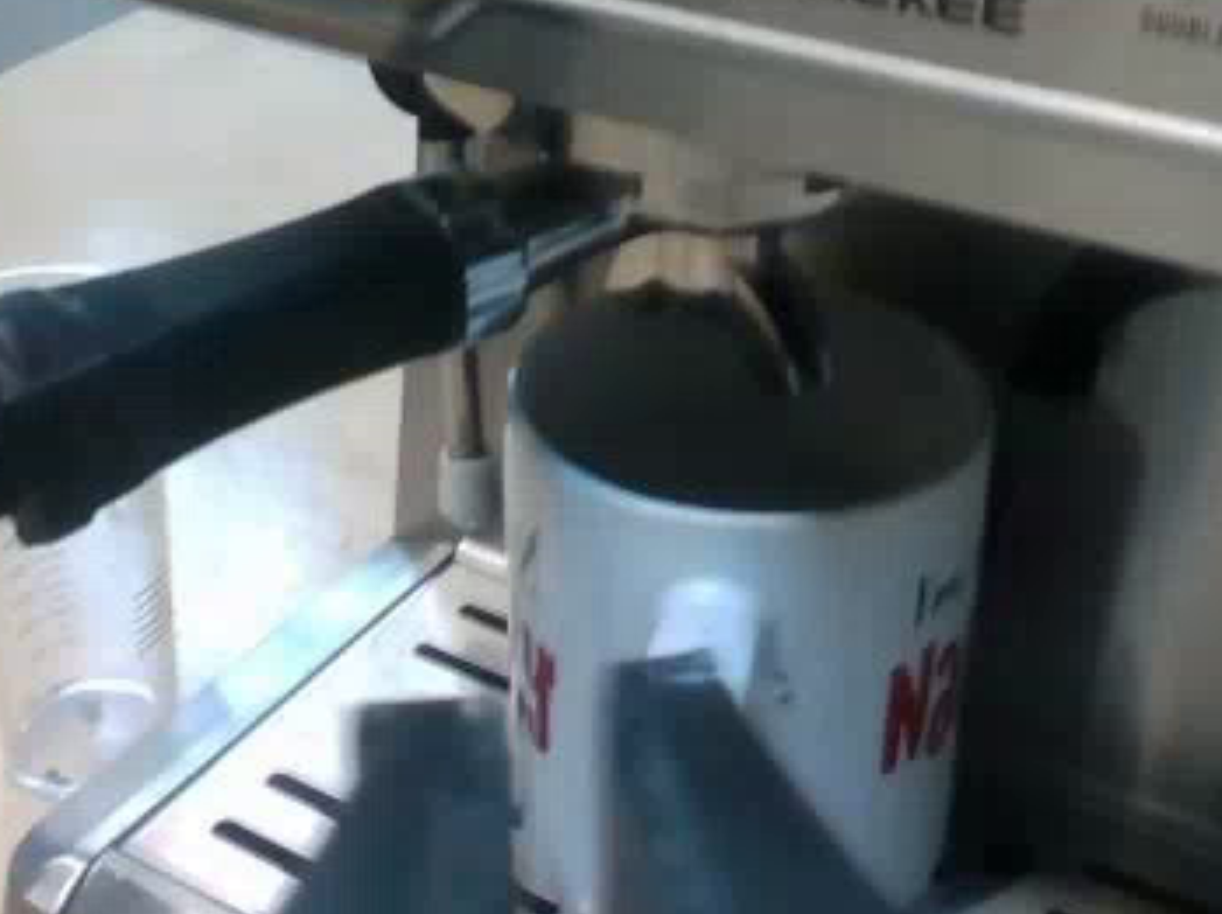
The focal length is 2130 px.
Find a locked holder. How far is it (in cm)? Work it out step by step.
Location: (89, 400)
Edges: (66, 286), (153, 473)
Size in the image = sqrt((153 - 66)^2 + (473 - 286)^2) = 206 px
True size: about 2.7 cm
Distance from the camera = focal length * true size / size in the image = 2130 * 2.7 / 206 = 27.9 cm
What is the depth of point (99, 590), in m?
0.465
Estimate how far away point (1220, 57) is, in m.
0.221
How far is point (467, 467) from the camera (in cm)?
44.4
